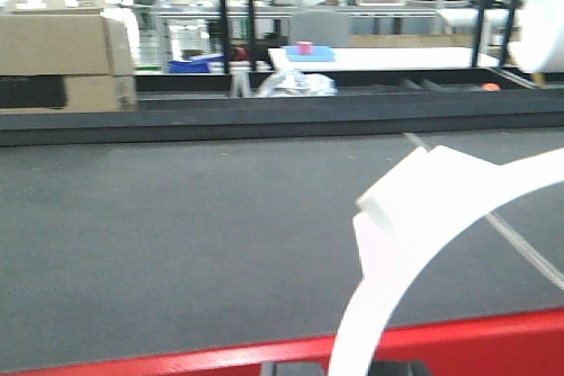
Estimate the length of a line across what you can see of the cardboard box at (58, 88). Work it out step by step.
Physical size ≈ 8.1 cm
Endpoints: (58, 75), (58, 112)
Size in pixels = 112 - 75 = 37 px
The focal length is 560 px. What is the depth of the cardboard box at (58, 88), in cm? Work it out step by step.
Depth = focal length * physical size / size in pixels = 560 * 8.1 / 37 = 122.6 cm
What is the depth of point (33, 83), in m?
1.282
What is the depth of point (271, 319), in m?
0.713
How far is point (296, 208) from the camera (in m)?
1.037
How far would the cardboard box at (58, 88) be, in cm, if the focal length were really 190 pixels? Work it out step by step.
Depth = focal length * physical size / size in pixels = 190 * 8.1 / 37 = 41.6 cm
